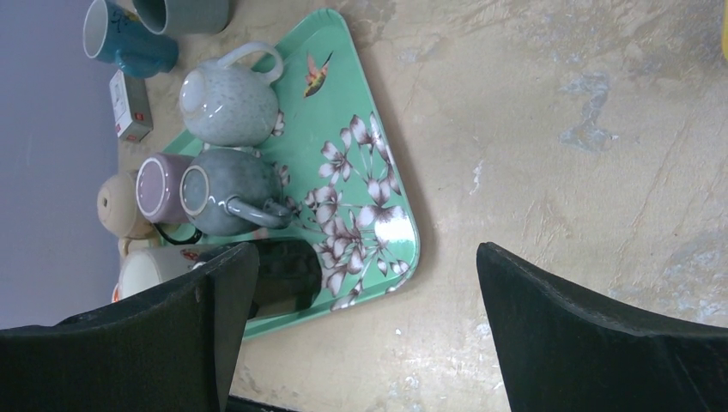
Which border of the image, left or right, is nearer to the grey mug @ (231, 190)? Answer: Left
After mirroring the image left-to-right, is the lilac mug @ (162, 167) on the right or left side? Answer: Right
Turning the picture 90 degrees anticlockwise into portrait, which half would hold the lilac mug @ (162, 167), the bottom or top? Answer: Bottom
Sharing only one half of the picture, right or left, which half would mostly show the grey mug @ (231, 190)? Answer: Left
